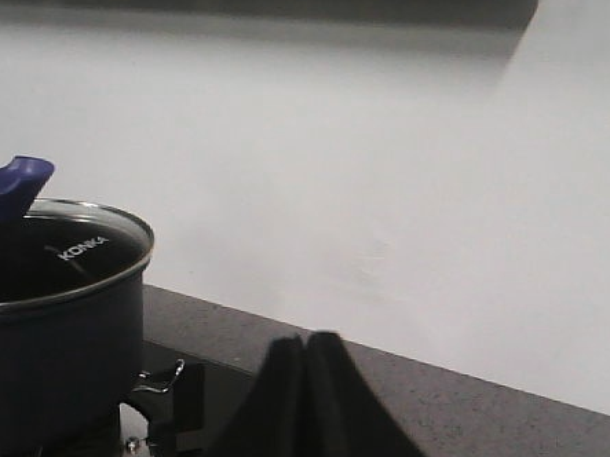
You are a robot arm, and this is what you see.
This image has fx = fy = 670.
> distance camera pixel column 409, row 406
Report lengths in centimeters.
About 52.6 centimeters.
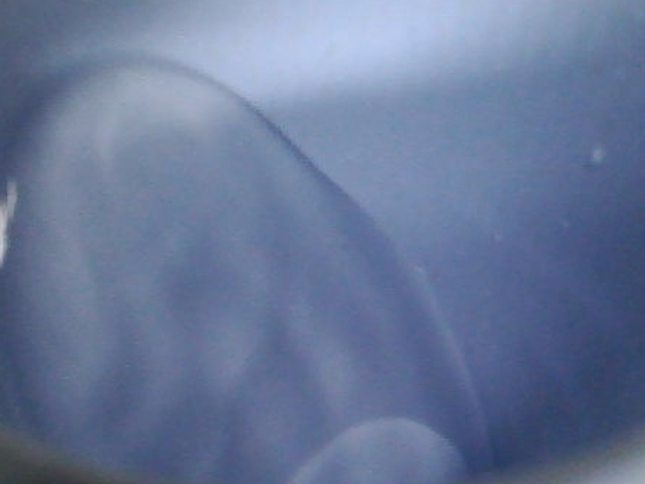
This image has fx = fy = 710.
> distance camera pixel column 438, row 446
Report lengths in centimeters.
About 13.9 centimeters.
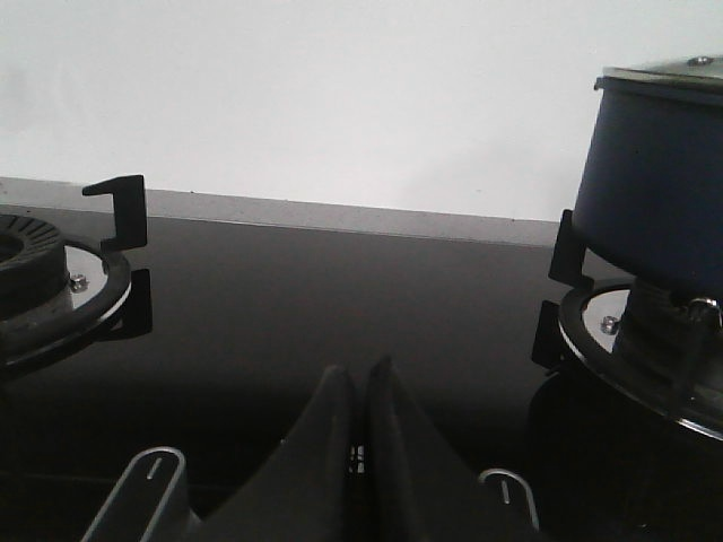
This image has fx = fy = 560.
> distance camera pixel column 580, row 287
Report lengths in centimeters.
About 36.5 centimeters.
